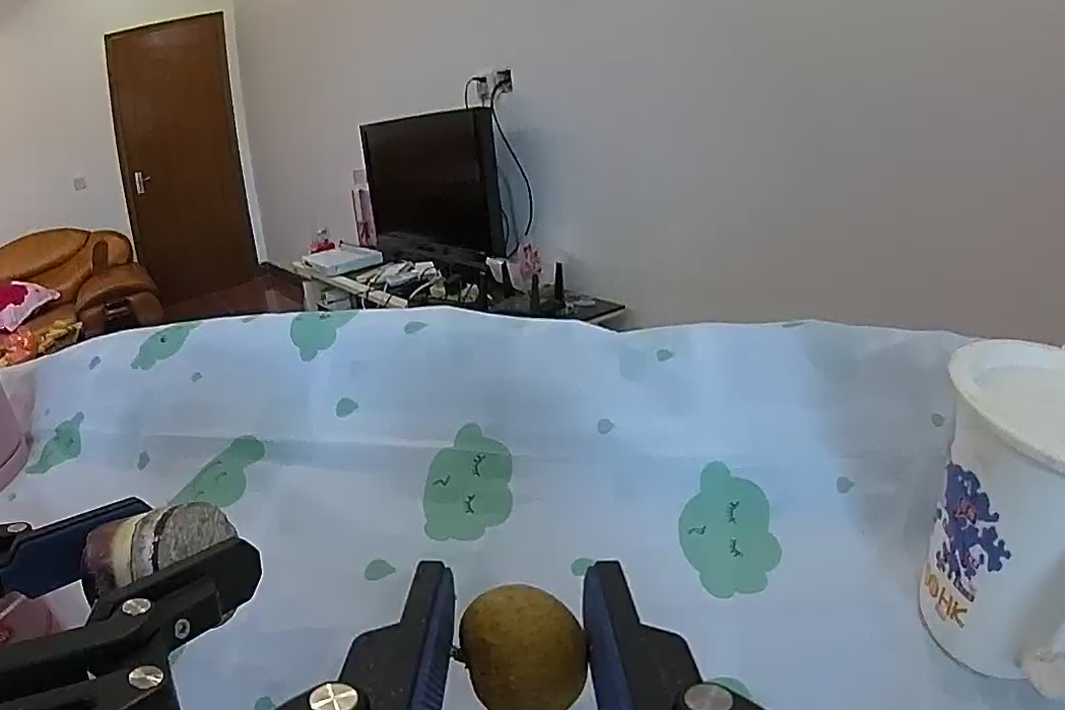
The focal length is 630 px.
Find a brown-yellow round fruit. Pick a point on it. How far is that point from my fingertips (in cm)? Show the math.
Where the fingertips would meet: at (519, 592), depth ≈ 12.9 cm
Brown-yellow round fruit: at (519, 634), depth ≈ 10.6 cm
Forward = object depth - fingertip depth = 10.6 - 12.9 = -2.3 cm
Right of the fingertips ≈ 0.0 cm
Down from the fingertips ≈ 0.1 cm
Straight-line distance = √(forward² + right² + down²) = √((-2.3)² + 0.0² + 0.1²) = 2.3 cm
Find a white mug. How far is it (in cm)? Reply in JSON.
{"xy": [1015, 506], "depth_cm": 13.8}
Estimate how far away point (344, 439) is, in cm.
32.4
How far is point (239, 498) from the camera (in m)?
0.30
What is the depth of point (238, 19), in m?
3.26
